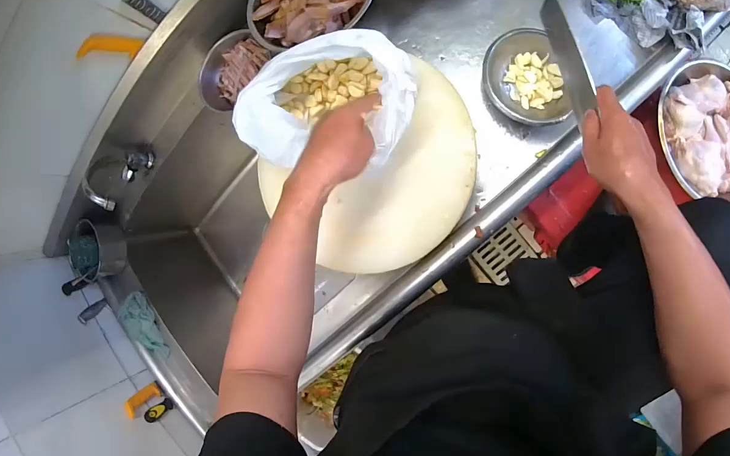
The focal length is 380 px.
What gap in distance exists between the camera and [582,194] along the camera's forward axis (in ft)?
2.79

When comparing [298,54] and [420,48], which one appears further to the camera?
[420,48]

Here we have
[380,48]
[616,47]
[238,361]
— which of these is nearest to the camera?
[238,361]

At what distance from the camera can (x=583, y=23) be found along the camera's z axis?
53.1 cm

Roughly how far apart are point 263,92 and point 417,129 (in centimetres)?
23.5

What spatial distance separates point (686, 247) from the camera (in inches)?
9.89

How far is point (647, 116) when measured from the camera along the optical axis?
2.501 feet

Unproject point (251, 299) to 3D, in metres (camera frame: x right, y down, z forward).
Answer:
(-0.124, 0.075, 0.384)

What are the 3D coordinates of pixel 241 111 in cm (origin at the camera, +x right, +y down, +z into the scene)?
(-17.9, -16.2, 49.2)

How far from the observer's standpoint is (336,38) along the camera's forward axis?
424mm

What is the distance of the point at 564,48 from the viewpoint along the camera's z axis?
1.303ft

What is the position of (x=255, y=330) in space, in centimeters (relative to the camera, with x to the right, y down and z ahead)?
(-12.0, 10.8, 38.1)

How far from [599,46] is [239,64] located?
2.267 ft

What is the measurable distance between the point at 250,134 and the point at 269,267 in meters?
0.20

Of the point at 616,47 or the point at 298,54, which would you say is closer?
the point at 298,54

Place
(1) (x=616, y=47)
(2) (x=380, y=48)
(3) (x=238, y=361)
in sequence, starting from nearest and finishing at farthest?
1. (3) (x=238, y=361)
2. (2) (x=380, y=48)
3. (1) (x=616, y=47)

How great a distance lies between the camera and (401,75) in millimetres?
419

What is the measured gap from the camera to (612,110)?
12.55 inches

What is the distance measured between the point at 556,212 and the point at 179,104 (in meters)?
0.93

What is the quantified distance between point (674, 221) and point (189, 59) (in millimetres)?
901

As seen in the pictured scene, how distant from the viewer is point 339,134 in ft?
1.33

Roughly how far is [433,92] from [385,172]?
0.468 ft

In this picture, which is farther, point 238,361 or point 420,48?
point 420,48
